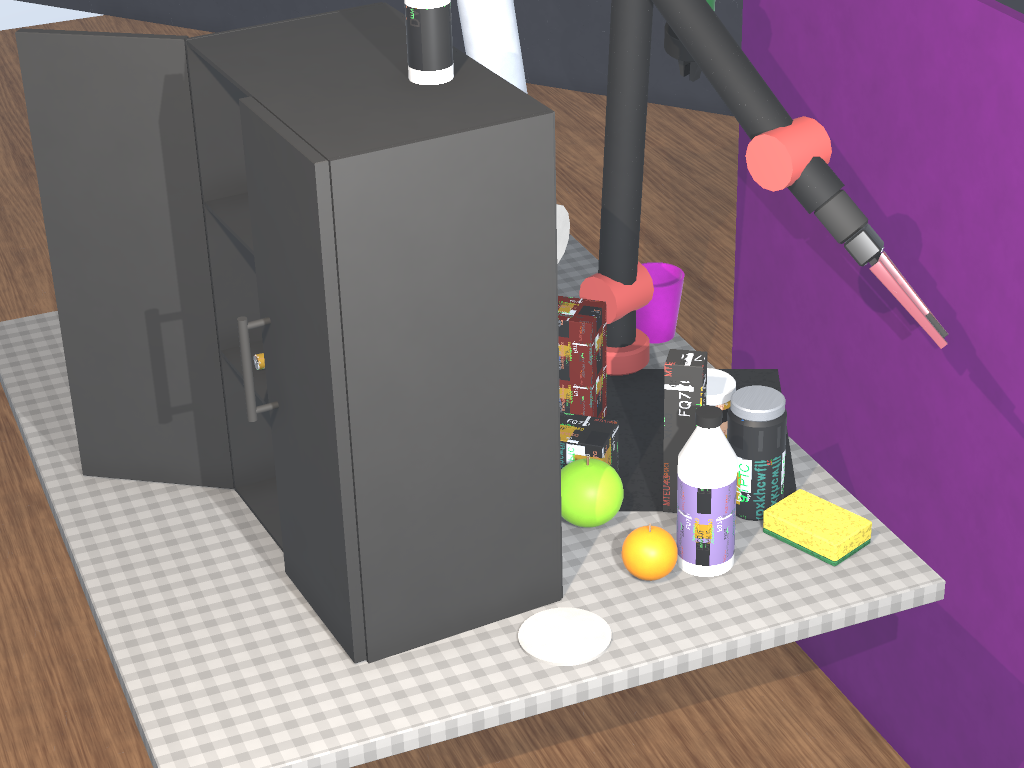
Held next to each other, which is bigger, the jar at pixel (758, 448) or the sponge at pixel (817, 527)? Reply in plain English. That's the jar.
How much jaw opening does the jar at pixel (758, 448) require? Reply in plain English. Best guess: 0.06 m.
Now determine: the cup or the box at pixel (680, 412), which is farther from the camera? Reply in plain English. It's the cup.
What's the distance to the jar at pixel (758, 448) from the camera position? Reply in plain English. Approximately 2.31 m.
